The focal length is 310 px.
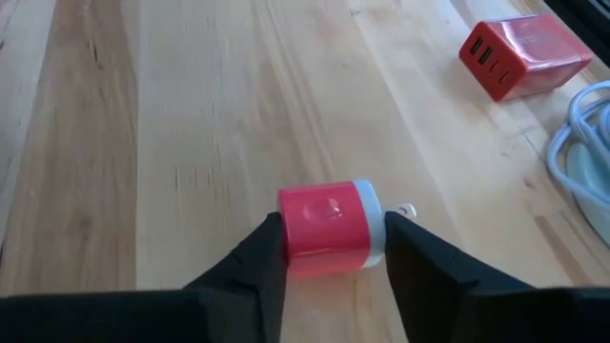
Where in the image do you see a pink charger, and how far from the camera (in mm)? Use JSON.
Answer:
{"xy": [328, 229], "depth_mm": 98}

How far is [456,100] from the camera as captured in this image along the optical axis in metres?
0.18

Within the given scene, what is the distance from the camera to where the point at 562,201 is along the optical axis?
0.515ft

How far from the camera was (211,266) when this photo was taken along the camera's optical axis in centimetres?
11.6

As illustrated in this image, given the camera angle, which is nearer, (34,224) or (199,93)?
(34,224)

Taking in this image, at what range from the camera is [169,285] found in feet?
0.36

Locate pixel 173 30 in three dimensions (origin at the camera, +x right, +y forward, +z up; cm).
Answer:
(-7.8, 17.5, 8.1)

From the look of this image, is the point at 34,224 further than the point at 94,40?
No

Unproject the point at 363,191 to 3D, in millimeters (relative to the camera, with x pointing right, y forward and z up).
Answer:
(18, 107, -7)

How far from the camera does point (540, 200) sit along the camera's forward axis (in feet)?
0.51

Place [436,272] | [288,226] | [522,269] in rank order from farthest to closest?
[522,269] > [288,226] > [436,272]

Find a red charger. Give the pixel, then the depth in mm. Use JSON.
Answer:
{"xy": [523, 52], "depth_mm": 173}

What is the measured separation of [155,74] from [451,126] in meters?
0.16

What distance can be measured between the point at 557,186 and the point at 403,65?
0.353 ft

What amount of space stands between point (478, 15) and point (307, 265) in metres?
0.24

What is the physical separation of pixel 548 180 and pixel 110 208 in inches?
8.25

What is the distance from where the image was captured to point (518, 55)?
171 millimetres

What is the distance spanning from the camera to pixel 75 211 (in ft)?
0.39

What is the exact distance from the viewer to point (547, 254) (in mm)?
140
